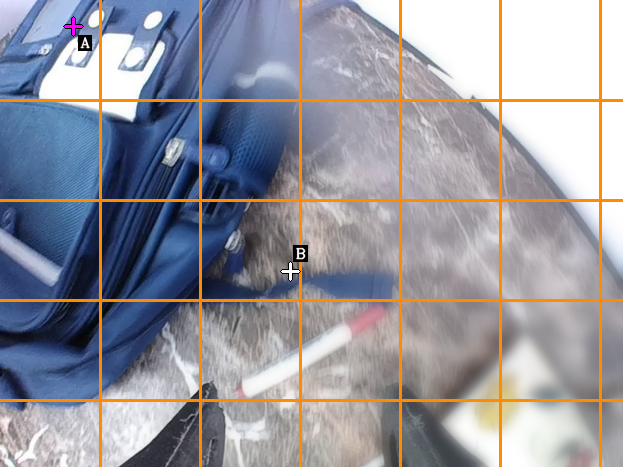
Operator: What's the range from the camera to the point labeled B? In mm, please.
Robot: 253
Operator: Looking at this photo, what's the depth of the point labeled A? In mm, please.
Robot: 209
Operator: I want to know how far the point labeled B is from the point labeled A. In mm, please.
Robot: 294
